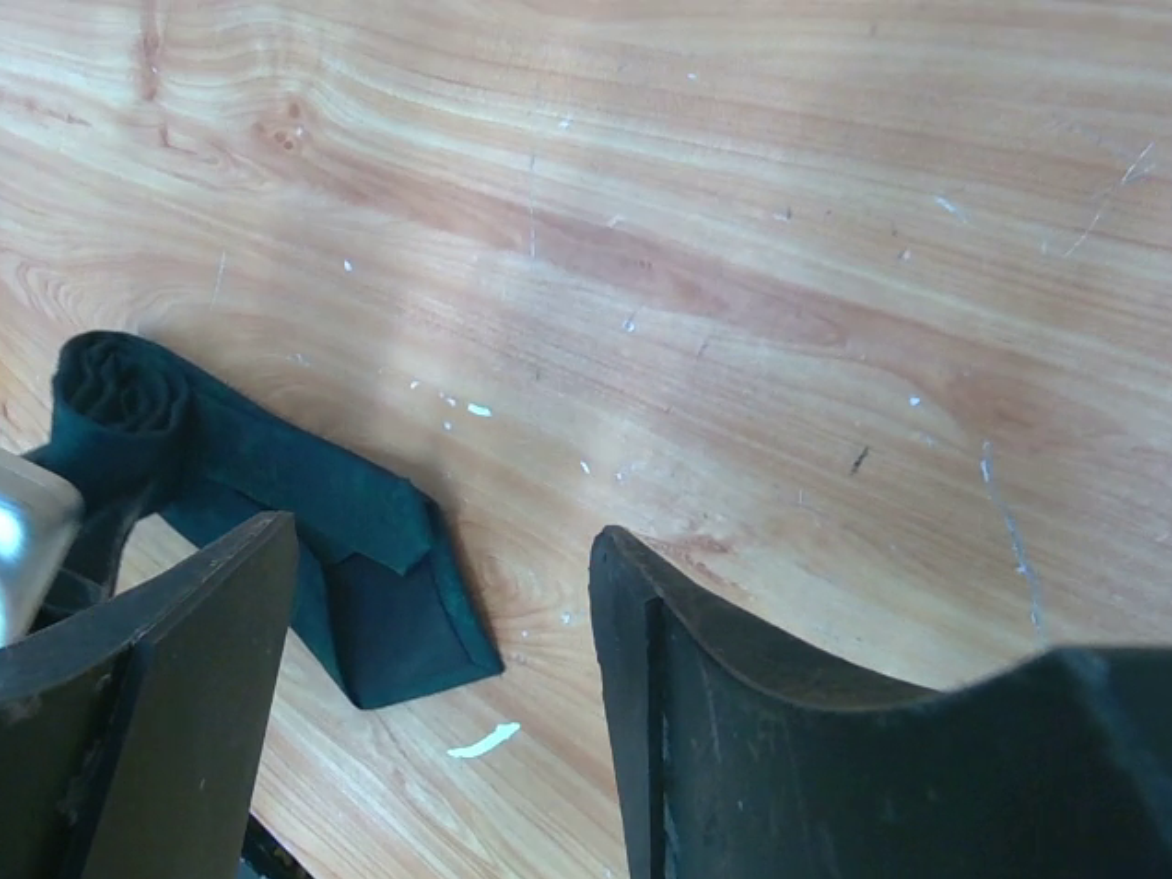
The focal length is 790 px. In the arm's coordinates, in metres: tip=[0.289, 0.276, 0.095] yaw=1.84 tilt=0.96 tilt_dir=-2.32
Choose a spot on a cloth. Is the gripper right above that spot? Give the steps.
Cloth: at (170, 450)
Where the gripper would land: (625, 478)
Offset right in the image ≈ -0.174 m
Offset up in the image ≈ -0.002 m
Image right, in the arm's axes = (cos(yaw), sin(yaw)) = (cos(1.84), sin(1.84)) = (-0.266, 0.964)
Image up, in the arm's axes = (-sin(yaw), cos(yaw)) = (-0.964, -0.266)
Move = offset right × image right + offset up × image up = -0.174 × (-0.266, 0.964) + (-0.002) × (-0.964, -0.266) = (0.048, -0.167) m
New position = tip + move = (0.289, 0.276) + (0.048, -0.167) = (0.337, 0.109) m
Distance to move = √(0.048² + (-0.167)²) = 0.174 m
Lined up (within 0.02 m)? 0.174 ≥ 0.02, so no
